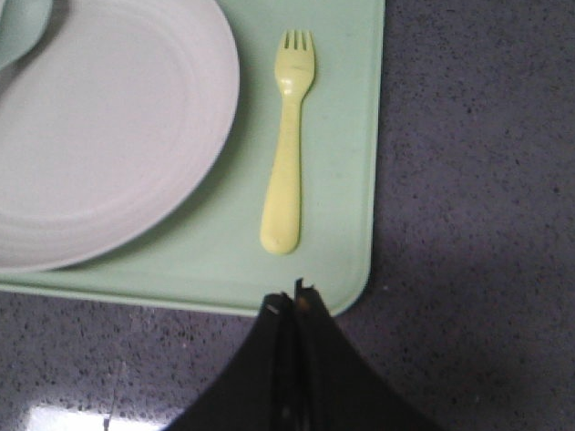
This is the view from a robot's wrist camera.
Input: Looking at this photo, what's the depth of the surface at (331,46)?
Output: Maybe 30.2 centimetres.
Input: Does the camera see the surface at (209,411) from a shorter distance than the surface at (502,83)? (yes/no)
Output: yes
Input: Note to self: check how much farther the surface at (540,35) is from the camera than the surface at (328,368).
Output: 22.4 centimetres farther.
